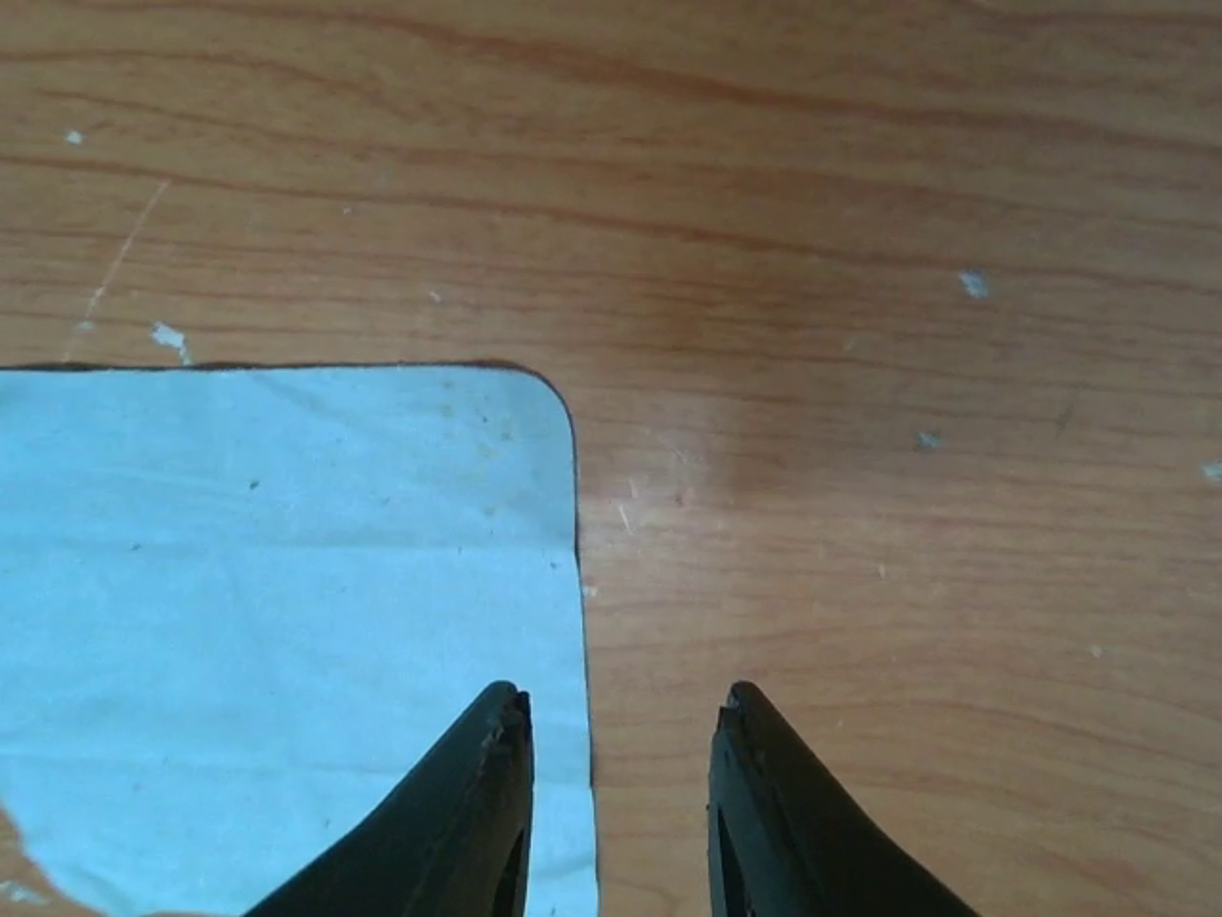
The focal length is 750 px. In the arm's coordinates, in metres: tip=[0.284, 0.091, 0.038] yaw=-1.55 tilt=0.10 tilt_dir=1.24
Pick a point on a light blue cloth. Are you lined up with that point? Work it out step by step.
Light blue cloth: at (270, 572)
Where the gripper would land: (639, 570)
Error right in the picture ≈ -0.065 m
Error up in the picture ≈ -0.004 m
Picture right, in the arm's axes = (cos(yaw), sin(yaw)) = (cos(-1.55), sin(-1.55)) = (0.021, -1.000)
Picture up, in the arm's axes = (-sin(yaw), cos(yaw)) = (1.000, 0.021)
Move = error right × picture right + error up × picture up = -0.065 × (0.021, -1.000) + (-0.004) × (1.000, 0.021) = (-0.005, 0.065) m
New position = tip + move = (0.284, 0.091) + (-0.005, 0.065) = (0.279, 0.156) m
Length of the move = √((-0.005)² + 0.065²) = 0.065 m
Lined up (within 0.02 m)? 0.065 ≥ 0.02, so no
